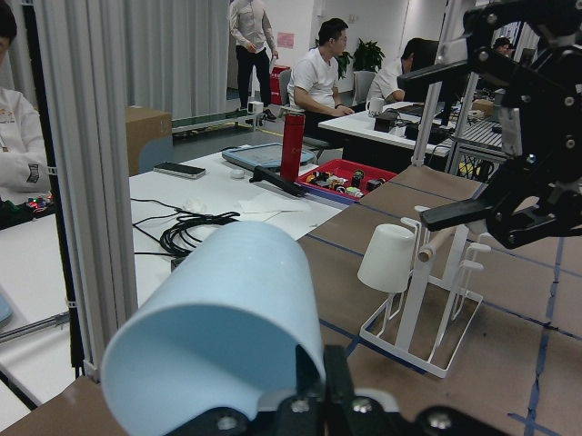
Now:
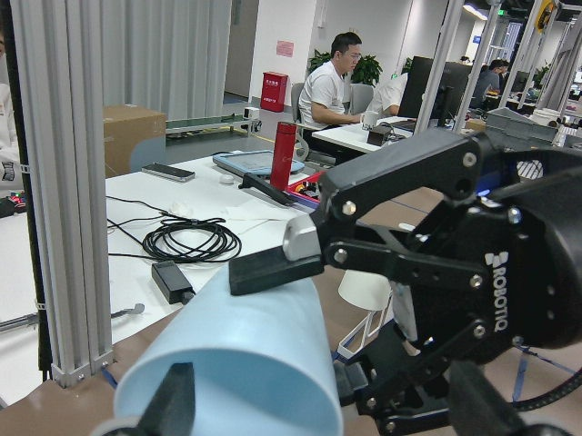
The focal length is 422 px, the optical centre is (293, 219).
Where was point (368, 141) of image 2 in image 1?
[375, 128]
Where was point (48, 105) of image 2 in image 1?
[72, 107]
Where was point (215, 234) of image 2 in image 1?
hidden
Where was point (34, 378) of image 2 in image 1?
[65, 376]
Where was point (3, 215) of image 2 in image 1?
[20, 222]
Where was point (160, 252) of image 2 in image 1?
[178, 249]
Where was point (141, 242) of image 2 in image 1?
[158, 239]
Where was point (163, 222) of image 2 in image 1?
[178, 219]
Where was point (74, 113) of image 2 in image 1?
[96, 114]
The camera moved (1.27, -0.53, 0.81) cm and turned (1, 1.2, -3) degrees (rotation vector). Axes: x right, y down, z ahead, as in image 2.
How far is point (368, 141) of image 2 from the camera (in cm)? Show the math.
Match in image 1: (375, 128)
Lens distortion: small
With the camera's turn undone = (375, 128) rotated by (-1, -1.2, 3) degrees = (370, 140)
Disparity in x = 370 − 368 = 2 px, too small to triangulate
Depth by eye ≈ 218.9 cm
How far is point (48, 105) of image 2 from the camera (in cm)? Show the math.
Match in image 1: (72, 107)
Lens distortion: small
With the camera's turn undone = (72, 107) rotated by (-1, -1.2, 3) degrees = (68, 102)
Disparity in x = 68 − 48 = 20 px
Pixels from centre = 68 − 293 = -225 px
Depth = (focal length × move right − pixels from centre × move ahead) / disparity = (422 × 1.27 − (-225) × 0.81) / 20 = (535.94 − (-182.25)) / 20 = 718.19 / 20 = 35.9 cm
